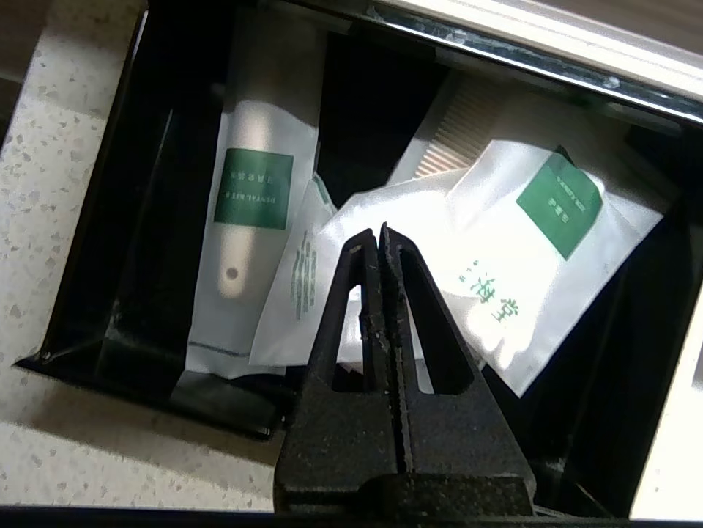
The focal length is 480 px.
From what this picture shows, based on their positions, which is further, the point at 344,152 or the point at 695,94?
the point at 344,152

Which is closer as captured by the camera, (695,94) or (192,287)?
(695,94)

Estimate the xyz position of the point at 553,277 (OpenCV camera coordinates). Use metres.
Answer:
(0.072, 0.005, 0.170)

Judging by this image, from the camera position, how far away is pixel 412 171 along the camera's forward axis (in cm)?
18.0

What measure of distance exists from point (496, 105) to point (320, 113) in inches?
2.61

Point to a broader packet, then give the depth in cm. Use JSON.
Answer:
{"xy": [528, 248], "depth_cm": 16.8}

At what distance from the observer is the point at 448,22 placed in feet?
0.472

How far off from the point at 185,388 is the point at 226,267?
0.046 metres

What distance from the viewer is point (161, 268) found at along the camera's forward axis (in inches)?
7.45

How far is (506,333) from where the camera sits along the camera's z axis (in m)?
0.168

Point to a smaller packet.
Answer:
(301,286)

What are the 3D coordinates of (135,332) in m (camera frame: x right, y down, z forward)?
(-0.087, 0.028, 0.188)

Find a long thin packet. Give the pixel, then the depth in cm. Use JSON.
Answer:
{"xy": [250, 221], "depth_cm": 17.7}

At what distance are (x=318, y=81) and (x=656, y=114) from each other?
11.2 cm

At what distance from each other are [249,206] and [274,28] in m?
0.066

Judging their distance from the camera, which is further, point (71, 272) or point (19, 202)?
point (19, 202)

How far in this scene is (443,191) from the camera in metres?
0.169

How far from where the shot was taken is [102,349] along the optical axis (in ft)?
0.605

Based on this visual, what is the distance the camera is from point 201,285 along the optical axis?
0.180 meters

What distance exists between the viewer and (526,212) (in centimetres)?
16.7
